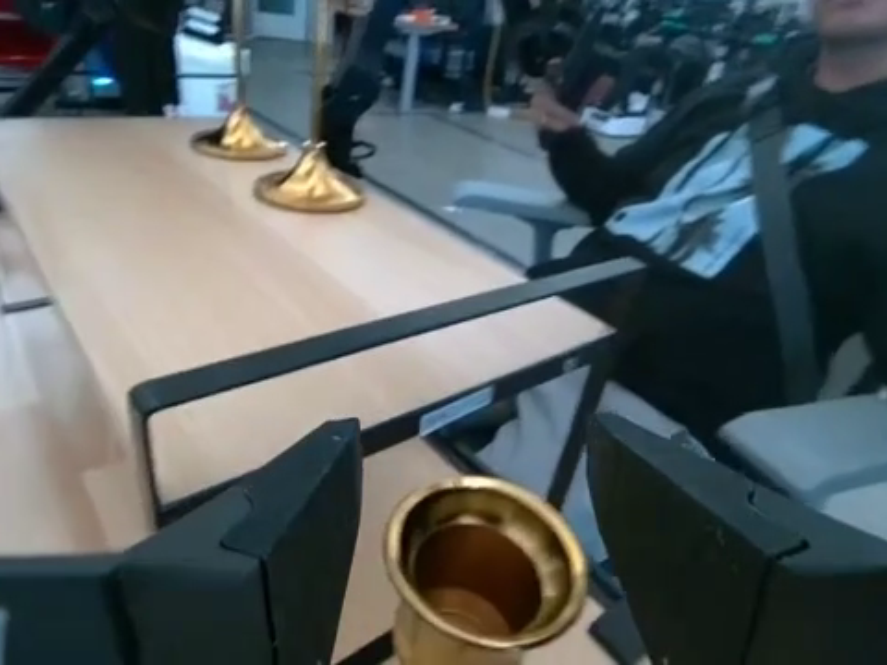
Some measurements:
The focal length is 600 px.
the brass candle stick holder at (311, 187) left/right from fingers = Left: 7.8 cm.
forward gap from the fingertips along the gripper's pointing direction to the brass candle stick holder at (311, 187) = 26.4 cm.
Wrist-cam up/down from the tool axis toward the brass candle stick holder at (311, 187) = Up.
